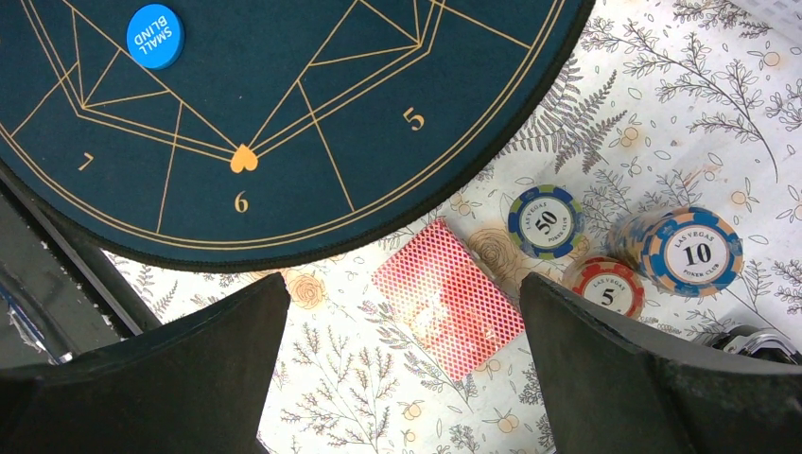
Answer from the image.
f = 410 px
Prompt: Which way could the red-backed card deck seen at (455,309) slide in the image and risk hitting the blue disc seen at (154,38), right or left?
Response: Left

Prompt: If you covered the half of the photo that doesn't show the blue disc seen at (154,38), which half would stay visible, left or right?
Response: Left

